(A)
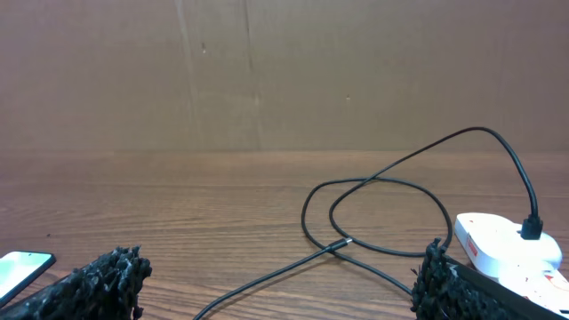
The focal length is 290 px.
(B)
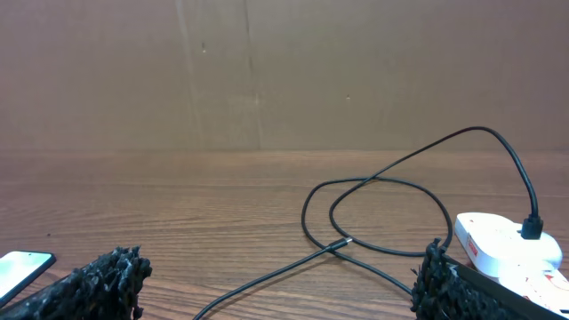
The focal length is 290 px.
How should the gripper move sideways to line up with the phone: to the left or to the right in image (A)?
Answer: left
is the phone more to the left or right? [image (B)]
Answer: left
